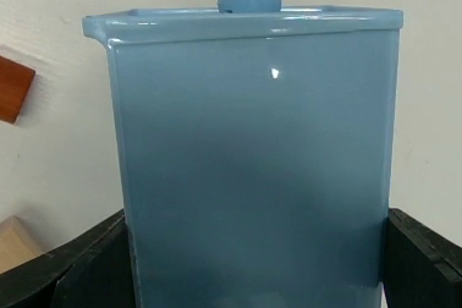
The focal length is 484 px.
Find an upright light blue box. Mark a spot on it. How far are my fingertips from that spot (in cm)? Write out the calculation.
Where the fingertips would meet: at (261, 217), depth: about 14.9 cm
Upright light blue box: at (259, 213), depth: about 12.2 cm
Forward = object depth - fingertip depth = 12.2 - 14.9 = -2.7 cm
Right of the fingertips: about 0.0 cm
Down from the fingertips: about -0.5 cm
Total distance = sqrt(forward^2 + right^2 + down^2) = sqrt((-2.7)^2 + 0.0^2 + (-0.5)^2) = 2.7 cm
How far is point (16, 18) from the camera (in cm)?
24.6
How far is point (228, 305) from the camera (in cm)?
12.7
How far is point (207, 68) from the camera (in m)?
0.110
